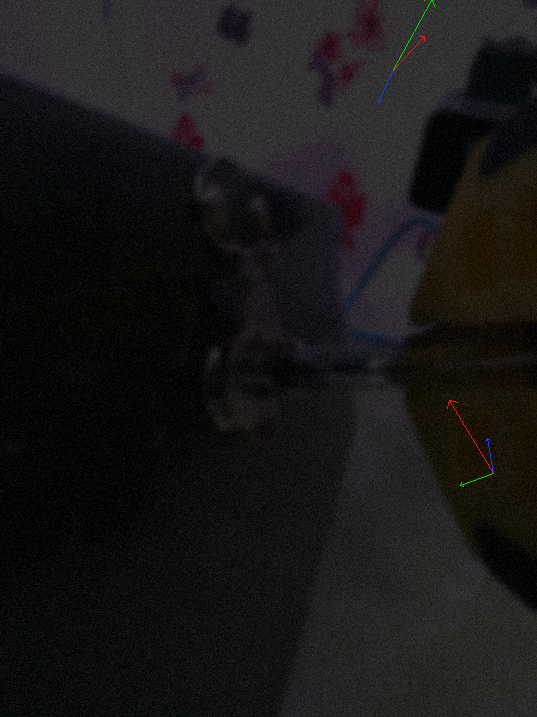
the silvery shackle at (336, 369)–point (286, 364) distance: 0.007 metres
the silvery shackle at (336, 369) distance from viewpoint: 0.065 metres
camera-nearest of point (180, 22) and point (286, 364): Point (286, 364)
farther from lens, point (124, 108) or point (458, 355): Point (124, 108)
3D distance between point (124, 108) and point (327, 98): 0.331 metres
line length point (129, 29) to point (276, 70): 0.252 metres
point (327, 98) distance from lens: 0.616 metres
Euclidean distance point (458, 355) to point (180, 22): 0.802 metres
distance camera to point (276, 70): 0.631 metres
